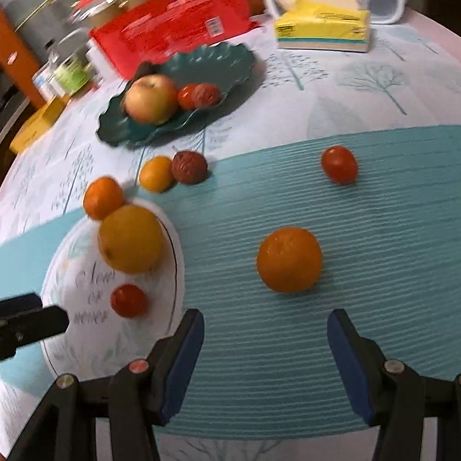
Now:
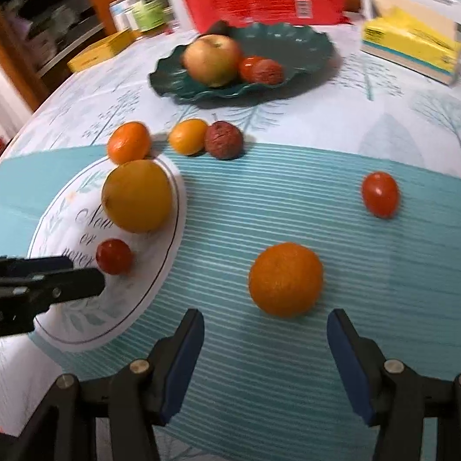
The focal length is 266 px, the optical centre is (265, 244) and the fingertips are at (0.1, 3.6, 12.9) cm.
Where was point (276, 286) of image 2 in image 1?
[285, 266]
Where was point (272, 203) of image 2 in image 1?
[253, 204]
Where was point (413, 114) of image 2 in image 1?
[343, 89]
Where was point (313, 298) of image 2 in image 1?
[319, 268]
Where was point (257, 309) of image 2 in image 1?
[274, 295]
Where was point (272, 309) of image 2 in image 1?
[288, 287]
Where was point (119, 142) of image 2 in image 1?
[94, 200]
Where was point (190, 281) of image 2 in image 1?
[205, 296]
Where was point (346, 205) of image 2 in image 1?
[314, 185]
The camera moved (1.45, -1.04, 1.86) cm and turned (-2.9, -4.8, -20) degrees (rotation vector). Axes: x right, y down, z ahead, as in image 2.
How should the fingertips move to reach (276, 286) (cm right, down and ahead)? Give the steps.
In image 1: (285, 266)
Lens distortion: small
Without the rotation = (285, 266) rotated by (2.9, 4.8, 20) degrees = (301, 262)
Shift in x = 301 − 276 = 25 px
Pixels from centre = 301 − 265 = 36 px
Depth = (focal length × move right − pixels from centre × move ahead) ÷ shift = (266 × 1.45 − 36 × 1.86) ÷ 25 = (385.7 − 66.96) ÷ 25 = 318.74 ÷ 25 = 12.7 cm
Right of the camera = (x − centre x) × depth ÷ focal length = (276 − 265) × 12.7 ÷ 266 = 0.5 cm
Down from the camera = (y − centre y) × depth ÷ focal length = (286 − 244) × 12.7 ÷ 266 = 2.0 cm
Offset = (right, down, depth) − fingertips = (0.5, 2.0, 12.7) − (0.1, 3.6, 12.9) = (0.4, -1.6, -0.2) cm
Between the fingers? maybe
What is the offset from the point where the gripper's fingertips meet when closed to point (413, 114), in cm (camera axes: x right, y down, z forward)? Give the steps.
In image 1: (343, 89)
Lens distortion: too large to triangulate
Depth ≈ 21.5 cm
Right of the camera ≈ 15.0 cm
Down from the camera ≈ -13.1 cm
Offset = (right, down, depth) − fingertips = (15.0, -13.1, 21.5) − (0.1, 3.6, 12.9) = (14.9, -16.7, 8.6) cm
Between the fingers? no
